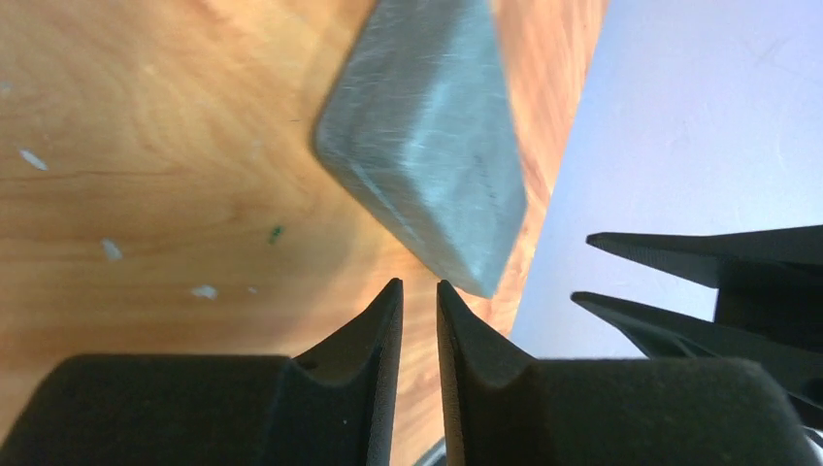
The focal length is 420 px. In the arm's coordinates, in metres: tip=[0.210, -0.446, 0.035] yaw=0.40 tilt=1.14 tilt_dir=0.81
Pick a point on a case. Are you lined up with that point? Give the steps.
Case: at (427, 146)
Where the gripper would land, going straight down: (354, 269)
Error right in the image ≈ -0.006 m, ignoring height (the point only appears right of the landing spot because of the viewpoint)
Error up in the image ≈ 0.055 m
Image right, in the arm's axes = (cos(yaw), sin(yaw)) = (cos(0.40), sin(0.40)) = (0.921, 0.389)
Image up, in the arm's axes = (-sin(yaw), cos(yaw)) = (-0.389, 0.921)
Move = error right * image right + error up * image up = -0.006 * (0.921, 0.389) + 0.055 * (-0.389, 0.921) = (-0.027, 0.048) m
New position = tip + move = (0.210, -0.446) + (-0.027, 0.048) = (0.183, -0.398) m
Length of the move = sqrt((-0.027)^2 + 0.048^2) = 0.055 m
Lined up (within 0.02 m)? 0.055 >= 0.02, so no
